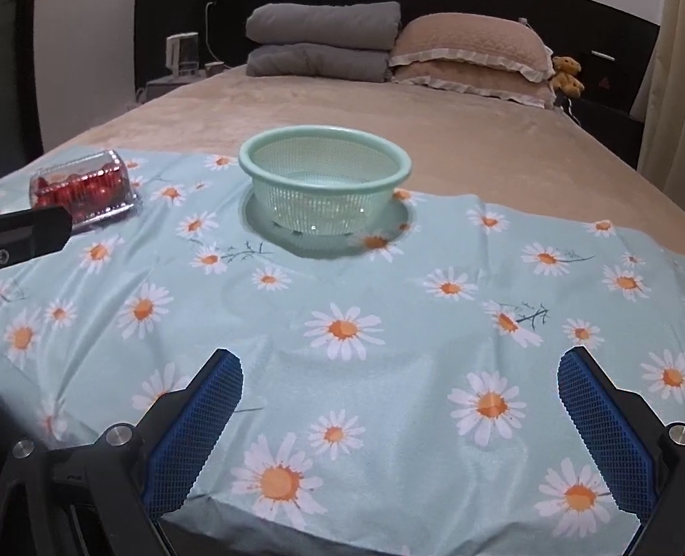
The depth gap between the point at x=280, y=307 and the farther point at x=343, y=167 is 8.2 inches.
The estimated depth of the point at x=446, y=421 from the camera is 10.2 inches.
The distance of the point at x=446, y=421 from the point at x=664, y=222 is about 24.7 inches.
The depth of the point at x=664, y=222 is 21.5 inches.
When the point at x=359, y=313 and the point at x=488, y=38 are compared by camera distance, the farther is the point at x=488, y=38.
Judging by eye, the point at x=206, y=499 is 8.8 inches from the camera.
